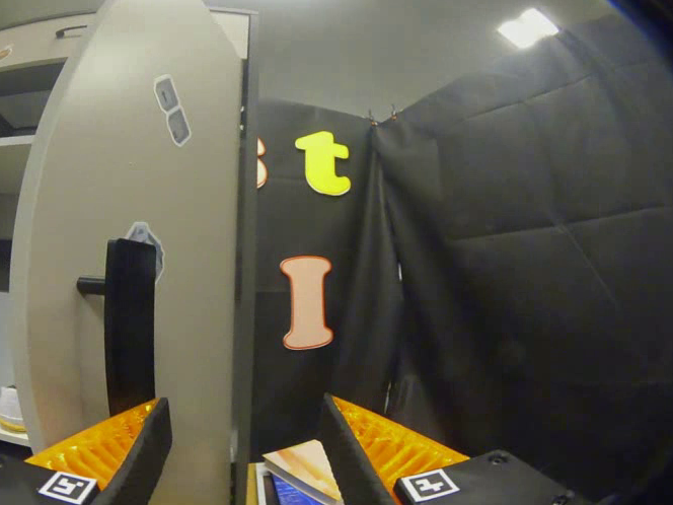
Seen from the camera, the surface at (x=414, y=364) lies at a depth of 0.941 metres.
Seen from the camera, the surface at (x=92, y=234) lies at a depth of 0.128 metres.
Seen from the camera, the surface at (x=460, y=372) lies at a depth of 0.777 metres.
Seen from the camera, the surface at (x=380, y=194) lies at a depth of 1.096 metres.
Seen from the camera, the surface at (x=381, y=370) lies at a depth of 0.966 metres.
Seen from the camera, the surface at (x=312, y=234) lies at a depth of 0.952 metres.
